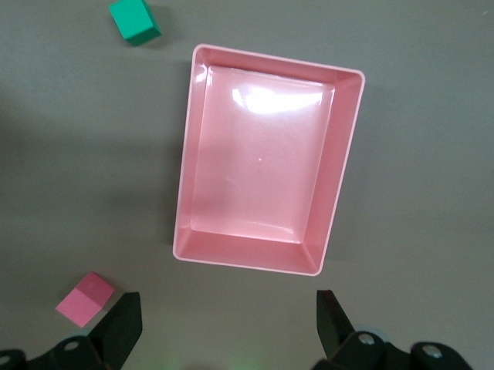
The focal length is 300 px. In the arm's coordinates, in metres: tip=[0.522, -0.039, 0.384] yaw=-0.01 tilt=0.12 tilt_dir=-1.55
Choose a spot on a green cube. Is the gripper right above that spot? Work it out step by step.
Green cube: at (137, 26)
Spot straight below the gripper: (239, 169)
Offset right in the picture ~ -0.144 m
Offset up in the picture ~ 0.227 m
Picture right, in the arm's axes = (cos(yaw), sin(yaw)) = (cos(-0.01), sin(-0.01)) = (1.000, -0.010)
Picture up, in the arm's axes = (-sin(yaw), cos(yaw)) = (0.010, 1.000)
Move = offset right * picture right + offset up * picture up = -0.144 * (1.000, -0.010) + 0.227 * (0.010, 1.000) = (-0.142, 0.228) m
Target = tip + move = (0.522, -0.039) + (-0.142, 0.228) = (0.380, 0.189) m
Length of the move = sqrt((-0.142)**2 + 0.228**2) = 0.269 m
Lined up (within 0.02 m)? 0.269 >= 0.02, so no
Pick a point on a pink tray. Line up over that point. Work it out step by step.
Pink tray: at (270, 126)
Spot straight below the gripper: (239, 169)
Offset right in the picture ~ 0.055 m
Offset up in the picture ~ 0.077 m
Picture right, in the arm's axes = (cos(yaw), sin(yaw)) = (cos(-0.01), sin(-0.01)) = (1.000, -0.010)
Picture up, in the arm's axes = (-sin(yaw), cos(yaw)) = (0.010, 1.000)
Move = offset right * picture right + offset up * picture up = 0.055 * (1.000, -0.010) + 0.077 * (0.010, 1.000) = (0.056, 0.076) m
Target = tip + move = (0.522, -0.039) + (0.056, 0.076) = (0.578, 0.037) m
Length of the move = sqrt(0.056**2 + 0.076**2) = 0.094 m
Already lined up (within 0.02 m)? 0.094 >= 0.02, so no
